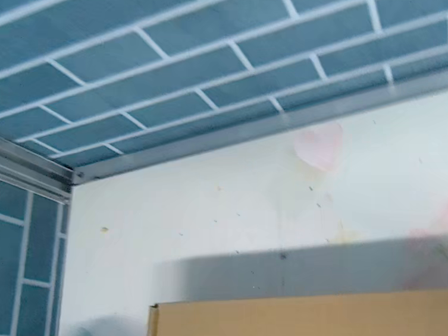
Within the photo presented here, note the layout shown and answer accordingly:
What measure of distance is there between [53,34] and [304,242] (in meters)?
0.265

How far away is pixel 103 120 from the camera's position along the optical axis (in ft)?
1.675

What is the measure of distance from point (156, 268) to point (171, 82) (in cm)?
17.8

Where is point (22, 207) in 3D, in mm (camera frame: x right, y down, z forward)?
(-234, 52, 578)

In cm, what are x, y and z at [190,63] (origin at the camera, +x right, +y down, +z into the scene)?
(-2.5, -8.7, 41.7)

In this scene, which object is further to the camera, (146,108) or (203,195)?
(146,108)

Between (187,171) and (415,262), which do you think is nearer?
(415,262)

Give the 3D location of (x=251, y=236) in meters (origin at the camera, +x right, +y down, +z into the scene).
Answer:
(0.029, 0.065, 0.403)

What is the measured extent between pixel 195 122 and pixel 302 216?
0.591 ft

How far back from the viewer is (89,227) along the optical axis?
1.718 ft

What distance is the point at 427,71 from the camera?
39.0 centimetres

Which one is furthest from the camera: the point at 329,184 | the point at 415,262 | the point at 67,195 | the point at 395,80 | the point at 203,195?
the point at 67,195

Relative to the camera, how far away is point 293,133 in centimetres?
42.3

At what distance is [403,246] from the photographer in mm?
318

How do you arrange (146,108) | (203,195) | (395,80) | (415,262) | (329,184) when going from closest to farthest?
(415,262)
(329,184)
(395,80)
(203,195)
(146,108)

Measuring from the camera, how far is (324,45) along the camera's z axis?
0.377 meters

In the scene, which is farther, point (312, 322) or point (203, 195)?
point (203, 195)

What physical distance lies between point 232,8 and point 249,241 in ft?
0.632

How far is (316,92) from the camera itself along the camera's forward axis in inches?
17.21

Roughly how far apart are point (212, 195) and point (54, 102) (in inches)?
7.05

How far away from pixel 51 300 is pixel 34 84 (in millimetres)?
256

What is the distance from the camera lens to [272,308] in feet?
1.005

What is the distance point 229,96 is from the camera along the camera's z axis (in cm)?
45.6
